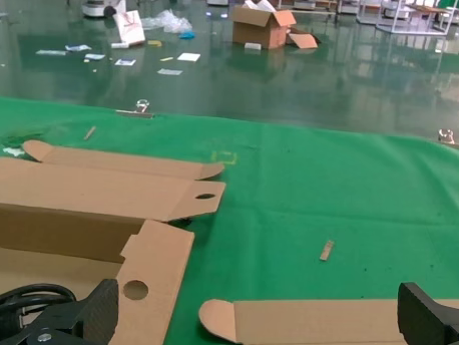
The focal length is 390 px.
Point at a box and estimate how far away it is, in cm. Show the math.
Pixel: (260, 27)
Endpoints: (234, 25), (287, 30)
Span in pixels = √((287 - 234)² + (30 - 25)²) = 53 px
Physical span ≈ 55.7 cm
Distance = focal length · physical span / span in pixels = 390 · 55.7 / 53 = 409.9 cm
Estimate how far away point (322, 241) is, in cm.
46.0
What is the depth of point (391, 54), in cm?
407.1
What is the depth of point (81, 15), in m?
4.80
